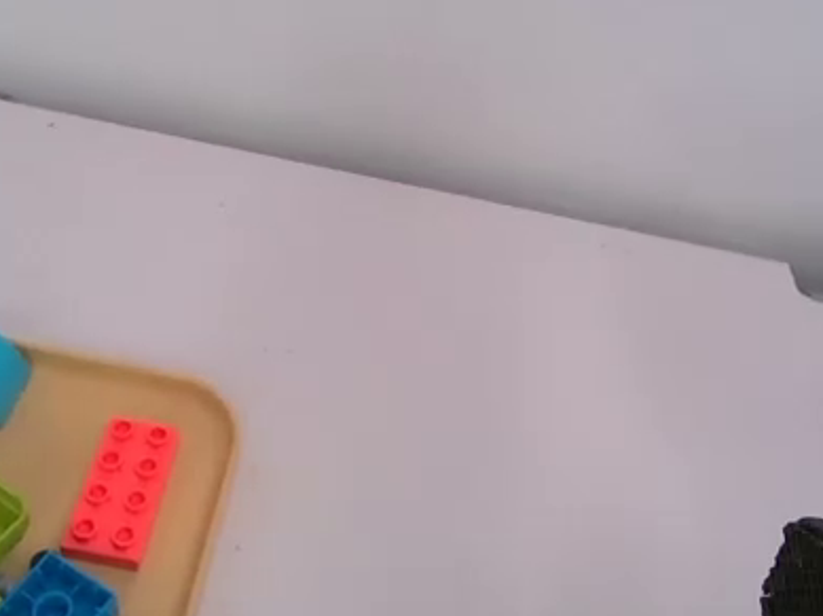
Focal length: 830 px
Toward the red brick @ 125,492 in the image: is the blue brick @ 53,612 moved up or down? Up.
hey, is the wooden tray @ 202,485 to the right of the gripper right now? No.
The gripper won't move. Which way, right or left in this image, does the blue brick @ 53,612 have to travel to get in line with it? Right.
